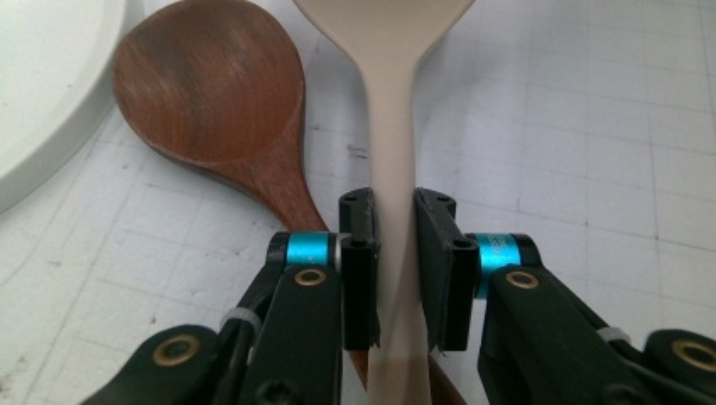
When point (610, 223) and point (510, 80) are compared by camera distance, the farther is point (510, 80).
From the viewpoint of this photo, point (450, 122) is 151 mm away.
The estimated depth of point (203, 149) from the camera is 135 mm.
